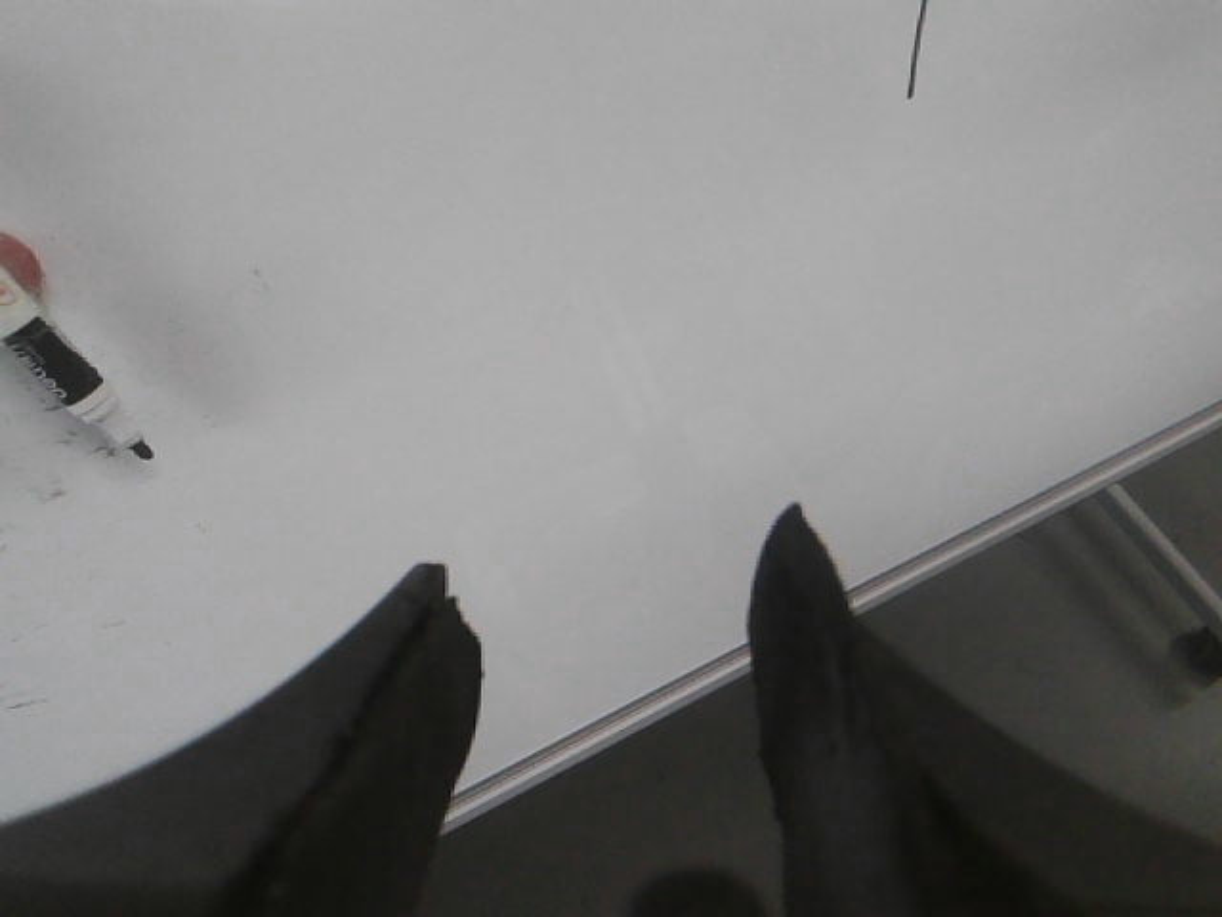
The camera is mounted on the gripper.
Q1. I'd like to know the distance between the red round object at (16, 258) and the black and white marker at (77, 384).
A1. As the crow flies, the red round object at (16, 258) to the black and white marker at (77, 384) is 4.2 cm.

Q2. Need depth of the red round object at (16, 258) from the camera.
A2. The distance between the lens and the red round object at (16, 258) is 28.9 cm.

